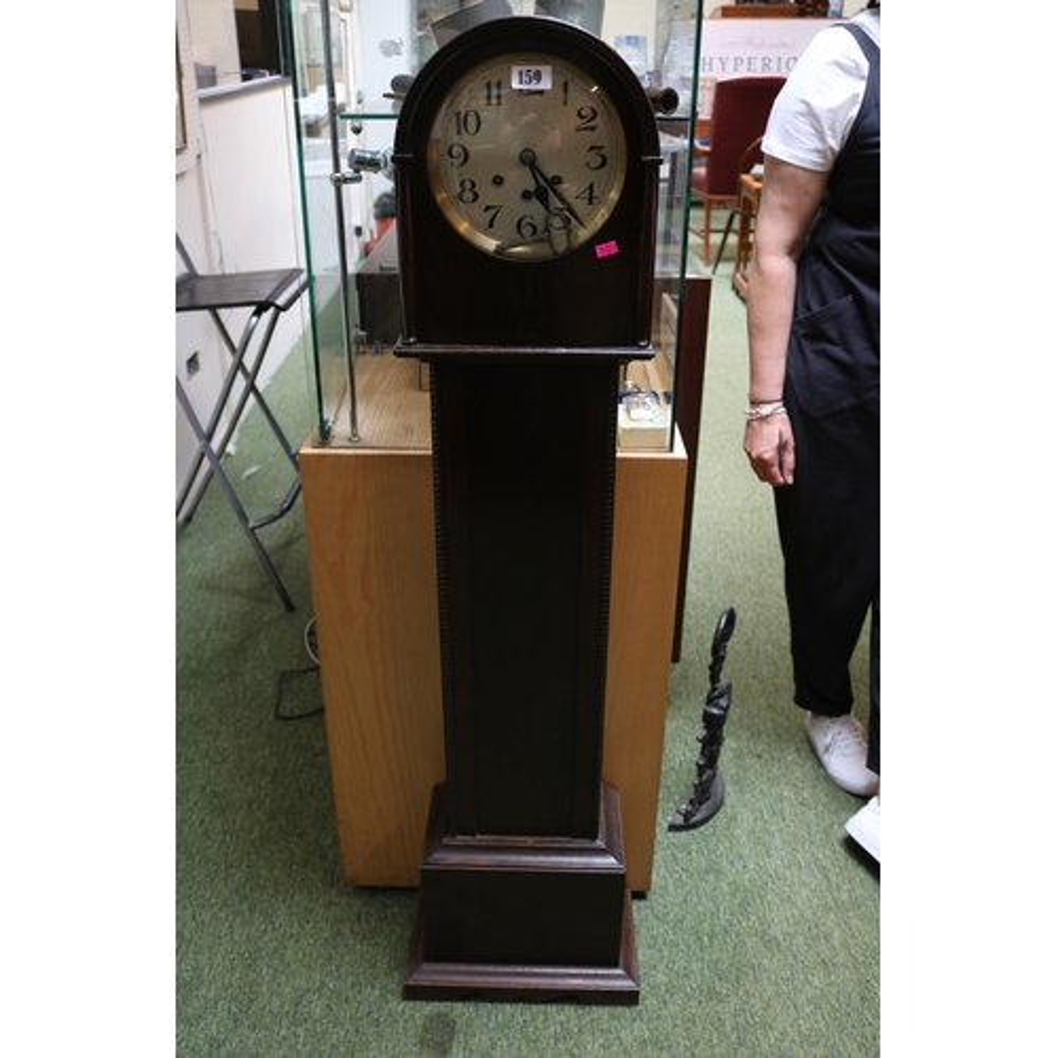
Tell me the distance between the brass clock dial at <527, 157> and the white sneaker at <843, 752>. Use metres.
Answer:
Somewhere around 1.32 metres.
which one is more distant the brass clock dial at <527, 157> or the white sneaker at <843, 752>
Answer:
The white sneaker lies farther out.
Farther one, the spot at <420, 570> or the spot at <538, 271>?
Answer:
The spot at <420, 570>, by depth.
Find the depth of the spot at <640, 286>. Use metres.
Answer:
Roughly 1.79 metres from the viewpoint.
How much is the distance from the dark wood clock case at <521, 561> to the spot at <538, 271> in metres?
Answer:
They're about 0.40 metres apart.
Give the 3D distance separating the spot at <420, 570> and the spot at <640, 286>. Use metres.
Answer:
About 0.57 metres.
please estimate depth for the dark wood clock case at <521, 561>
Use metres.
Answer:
The depth is 1.96 metres.
